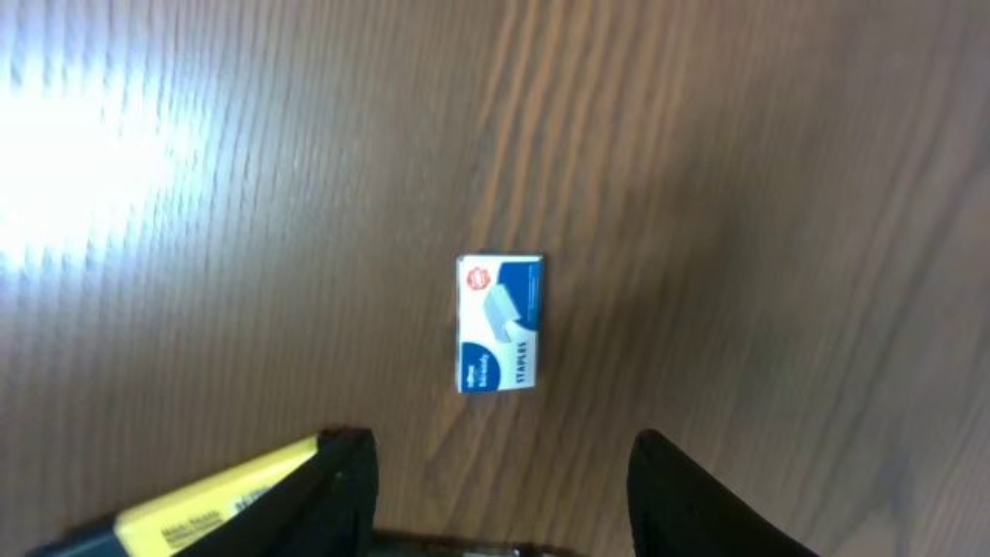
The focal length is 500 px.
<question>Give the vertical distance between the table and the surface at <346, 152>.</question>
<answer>0 mm</answer>
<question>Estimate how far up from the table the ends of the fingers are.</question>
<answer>111 mm</answer>
